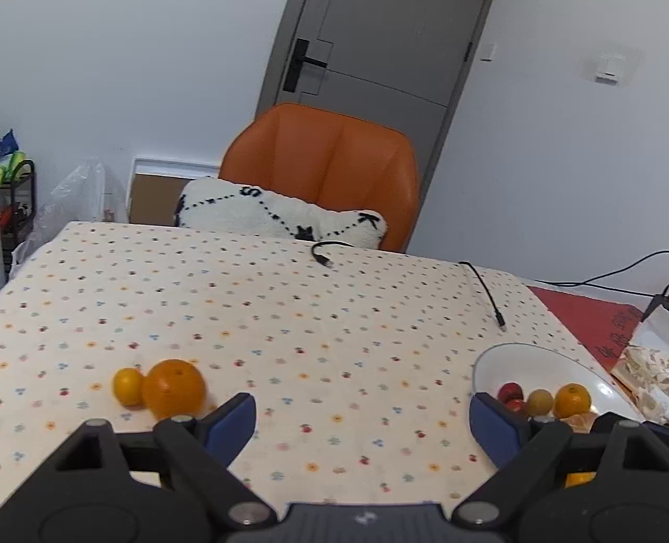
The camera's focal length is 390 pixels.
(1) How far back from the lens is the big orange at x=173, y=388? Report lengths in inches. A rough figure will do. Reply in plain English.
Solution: The distance from the camera to the big orange at x=173, y=388 comes out to 9 inches.
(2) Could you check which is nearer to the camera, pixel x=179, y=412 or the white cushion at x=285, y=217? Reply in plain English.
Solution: Out of pixel x=179, y=412 and the white cushion at x=285, y=217, closest to the camera is pixel x=179, y=412.
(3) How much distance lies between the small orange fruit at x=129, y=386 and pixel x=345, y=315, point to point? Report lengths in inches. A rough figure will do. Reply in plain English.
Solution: Straight-line distance, the small orange fruit at x=129, y=386 to pixel x=345, y=315: 9 inches.
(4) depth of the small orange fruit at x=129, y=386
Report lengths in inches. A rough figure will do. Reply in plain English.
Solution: The z-distance from the camera to the small orange fruit at x=129, y=386 is 9 inches.
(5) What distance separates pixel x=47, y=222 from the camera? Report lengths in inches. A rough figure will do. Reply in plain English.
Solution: Judging by eye, pixel x=47, y=222 is 51 inches from the camera.
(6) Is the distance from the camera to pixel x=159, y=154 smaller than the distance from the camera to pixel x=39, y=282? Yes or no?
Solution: no
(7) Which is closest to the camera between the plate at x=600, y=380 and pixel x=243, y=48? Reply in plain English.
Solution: Of the plate at x=600, y=380 and pixel x=243, y=48, the shallower in depth is the plate at x=600, y=380.
